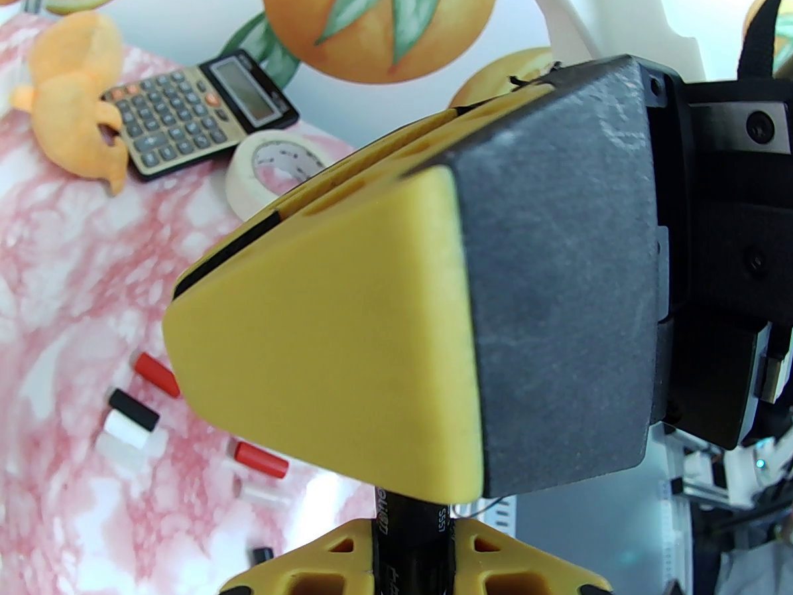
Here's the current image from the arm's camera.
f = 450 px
From the lens, the black pen at [411, 574] is about 8.2 centimeters away.
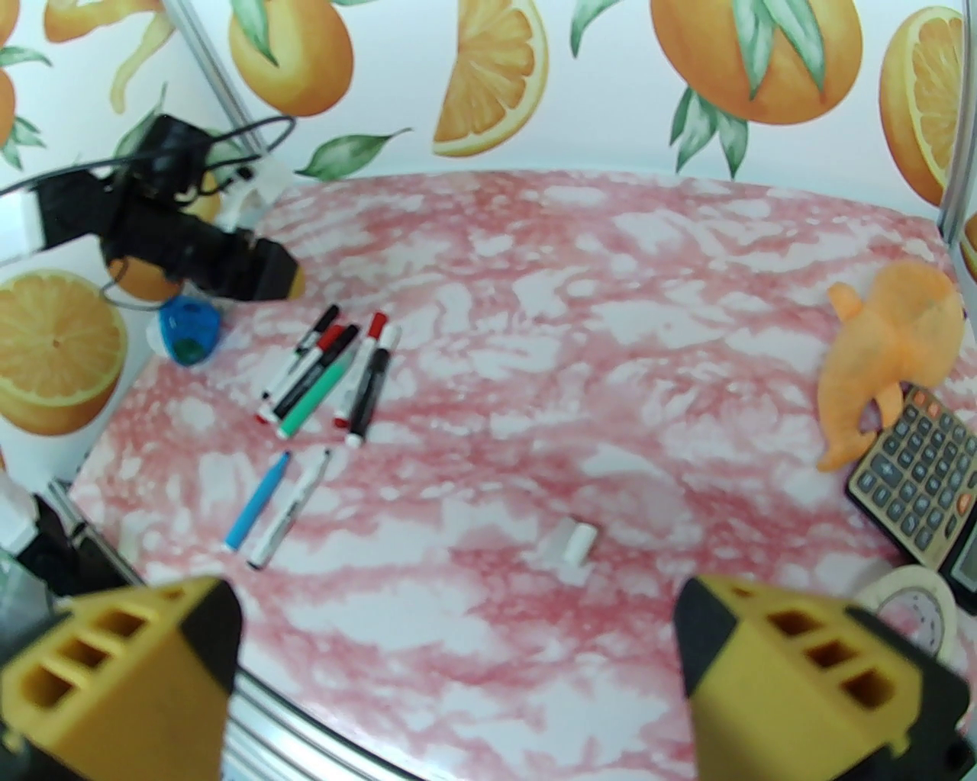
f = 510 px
From the lens, the orange soft toy is about 29.4 centimeters away.
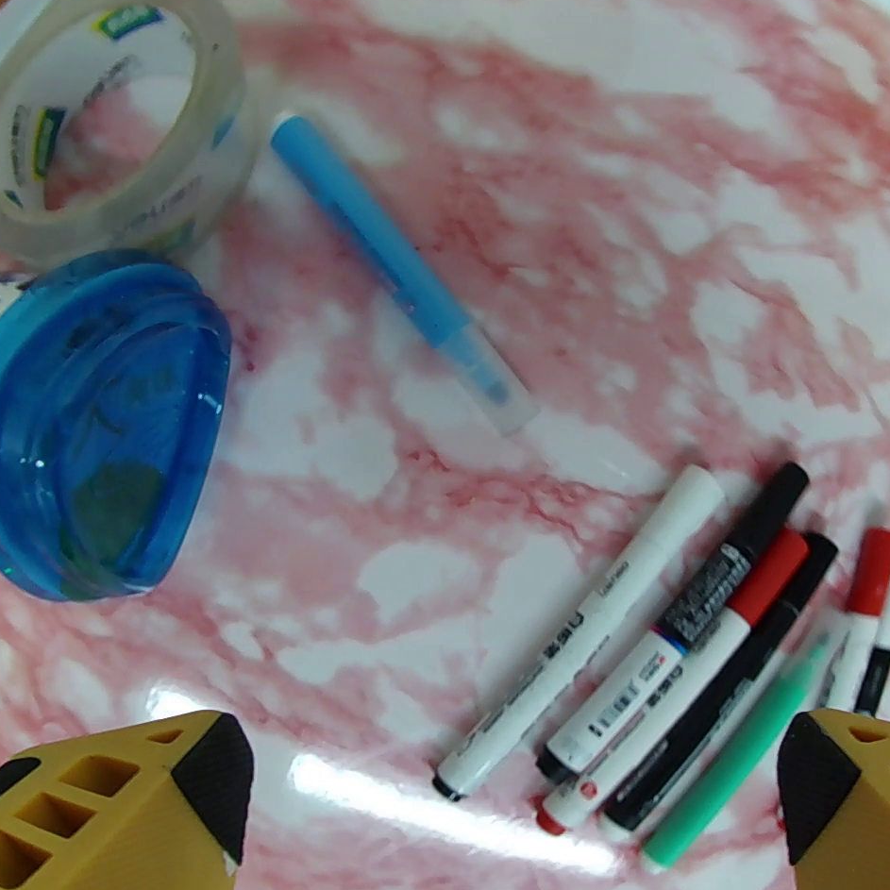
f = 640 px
From the lens, the blue pen at [397, 267] is about 19.0 centimeters away.
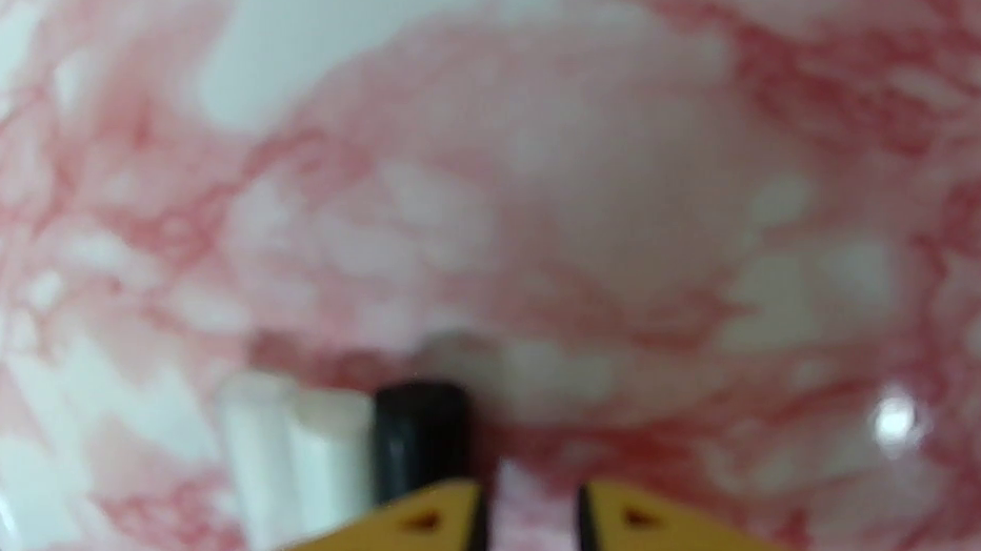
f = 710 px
From the lens, the black cap is about 9.5 centimeters away.
